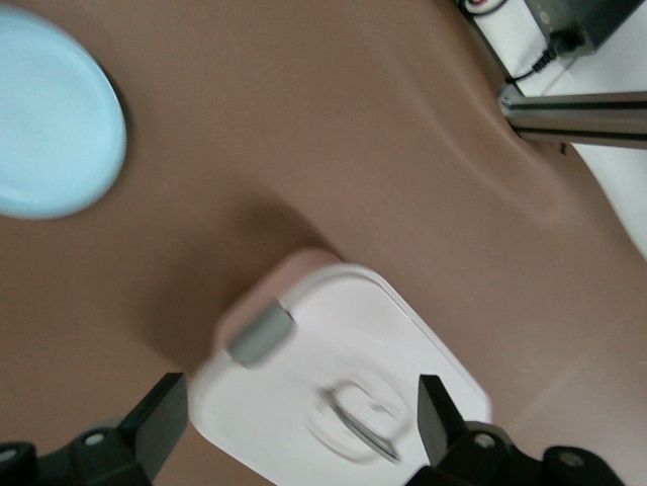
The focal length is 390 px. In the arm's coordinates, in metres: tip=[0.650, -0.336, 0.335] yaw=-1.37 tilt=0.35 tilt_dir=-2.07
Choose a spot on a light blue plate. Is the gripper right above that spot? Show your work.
Light blue plate: pixel (62, 115)
Spot straight below the gripper: (242, 218)
Offset right in the picture ≈ -0.170 m
Offset up in the picture ≈ 0.123 m
Picture right, in the arm's axes = (cos(yaw), sin(yaw)) = (cos(-1.37), sin(-1.37)) = (0.199, -0.980)
Picture up, in the arm's axes = (-sin(yaw), cos(yaw)) = (0.980, 0.199)
Move = offset right × picture right + offset up × picture up = -0.170 × (0.199, -0.980) + 0.123 × (0.980, 0.199) = (0.087, 0.191) m
New position = tip + move = (0.650, -0.336) + (0.087, 0.191) = (0.737, -0.145) m
Length of the move = √(0.087² + 0.191²) = 0.210 m
Lined up (within 0.02 m)? 0.210 ≥ 0.02, so no
